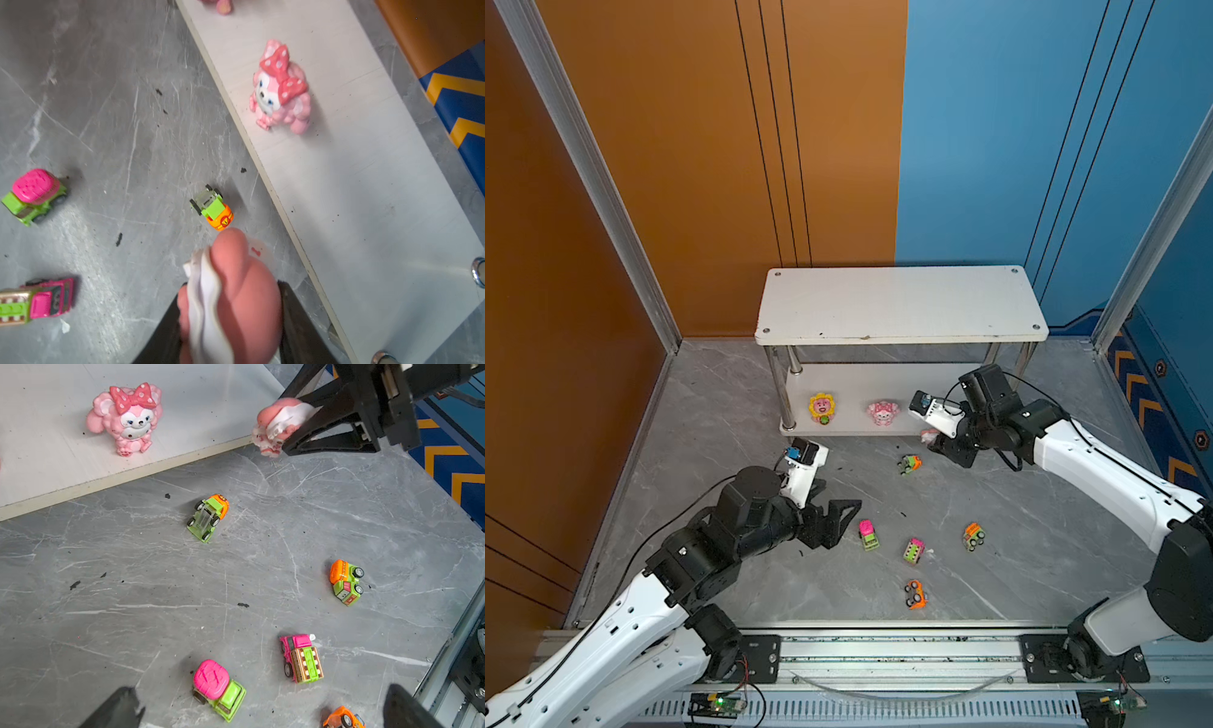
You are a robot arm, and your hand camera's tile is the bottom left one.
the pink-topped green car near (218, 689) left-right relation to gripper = Left.
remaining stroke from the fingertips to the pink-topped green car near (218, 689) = 111 millimetres.
